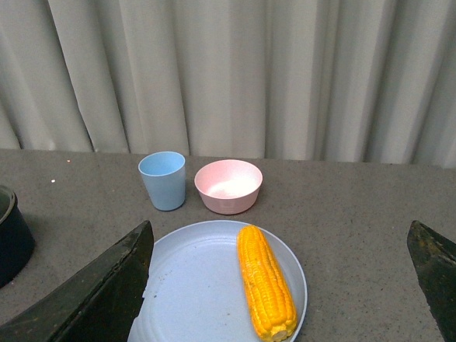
the corn distance along gripper axis (cm) = 13.1
wrist-cam vertical offset from the gripper axis to the corn (cm; positive means down) = 23.3
